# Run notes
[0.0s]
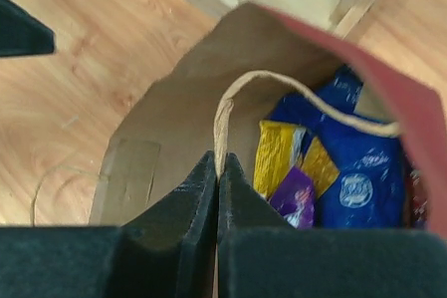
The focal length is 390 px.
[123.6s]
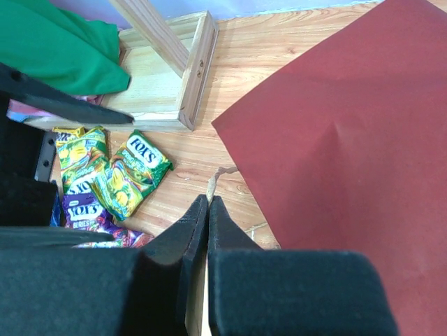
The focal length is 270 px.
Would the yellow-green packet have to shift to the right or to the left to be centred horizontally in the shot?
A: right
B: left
A
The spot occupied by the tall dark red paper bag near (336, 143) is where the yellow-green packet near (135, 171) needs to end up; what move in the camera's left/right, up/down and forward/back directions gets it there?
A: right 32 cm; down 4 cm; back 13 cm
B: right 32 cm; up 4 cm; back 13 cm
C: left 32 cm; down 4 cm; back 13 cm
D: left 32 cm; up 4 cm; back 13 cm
B
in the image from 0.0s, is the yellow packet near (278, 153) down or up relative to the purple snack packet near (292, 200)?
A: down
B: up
B
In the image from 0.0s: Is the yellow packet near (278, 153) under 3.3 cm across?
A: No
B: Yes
A
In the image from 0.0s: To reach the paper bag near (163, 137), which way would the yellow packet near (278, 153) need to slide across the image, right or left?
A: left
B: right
A
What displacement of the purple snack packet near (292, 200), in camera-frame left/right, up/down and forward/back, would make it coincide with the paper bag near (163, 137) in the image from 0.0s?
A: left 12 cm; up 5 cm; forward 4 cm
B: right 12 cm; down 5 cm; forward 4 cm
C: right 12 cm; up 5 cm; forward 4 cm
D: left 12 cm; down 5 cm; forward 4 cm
A
